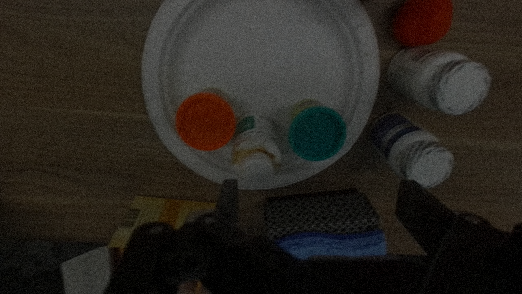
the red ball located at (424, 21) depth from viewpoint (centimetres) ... 24.0
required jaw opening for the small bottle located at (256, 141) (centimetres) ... 3.9
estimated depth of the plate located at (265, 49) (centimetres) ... 28.3
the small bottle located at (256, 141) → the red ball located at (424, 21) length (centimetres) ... 16.5
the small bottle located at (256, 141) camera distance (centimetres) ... 24.1
